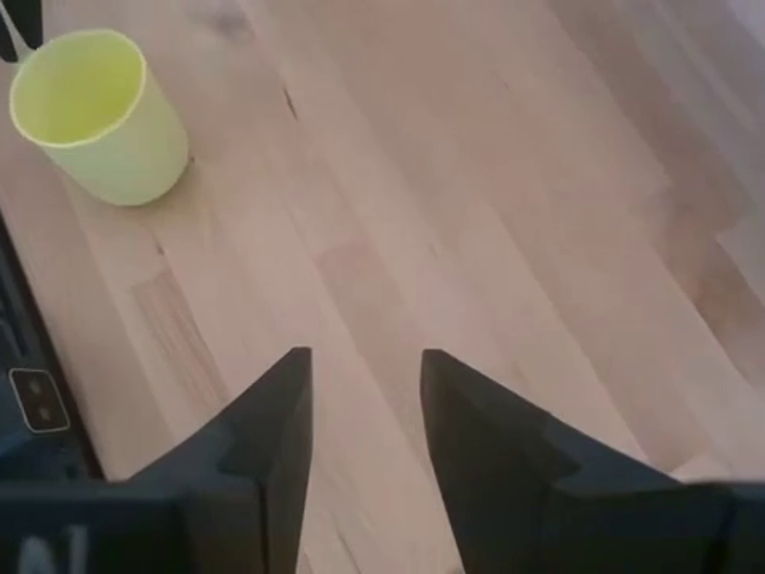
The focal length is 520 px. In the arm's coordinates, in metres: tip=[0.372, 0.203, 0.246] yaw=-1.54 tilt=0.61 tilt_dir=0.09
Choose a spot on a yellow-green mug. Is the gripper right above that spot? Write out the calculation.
Yellow-green mug: at (91, 106)
Going straight down, the gripper lands at: (362, 404)
Error right in the picture: about -0.185 m
Error up in the picture: about 0.200 m
Picture right, in the arm's axes = (cos(yaw), sin(yaw)) = (cos(-1.54), sin(-1.54)) = (0.031, -1.000)
Picture up, in the arm's axes = (-sin(yaw), cos(yaw)) = (1.000, 0.031)
Move = error right * picture right + error up * picture up = -0.185 * (0.031, -1.000) + 0.200 * (1.000, 0.031) = (0.194, 0.191) m
New position = tip + move = (0.372, 0.203) + (0.194, 0.191) = (0.566, 0.394) m
Distance to move = sqrt(0.194^2 + 0.191^2) = 0.272 m
Lined up (within 0.02 m)? 0.272 >= 0.02, so no
